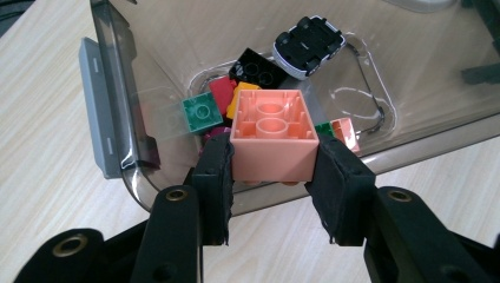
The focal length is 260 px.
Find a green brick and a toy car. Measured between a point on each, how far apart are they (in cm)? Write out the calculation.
Green brick: at (202, 112), depth ≈ 23.7 cm
Toy car: at (309, 35), depth ≈ 22.7 cm
Difference in the image plane ≈ 11.8 cm
Depth difference = 23.7 - 22.7 = 1.0 cm
Total distance = sqrt(difference in the image plane^2 + depth difference^2) = sqrt(11.8^2 + 1.0^2) = 11.8 cm
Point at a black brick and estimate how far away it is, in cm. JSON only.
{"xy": [257, 70], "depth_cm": 24.0}
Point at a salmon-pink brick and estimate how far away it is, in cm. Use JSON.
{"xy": [271, 138], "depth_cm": 9.5}
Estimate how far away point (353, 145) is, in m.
0.224
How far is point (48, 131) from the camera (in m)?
0.260
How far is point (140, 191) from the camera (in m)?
0.118
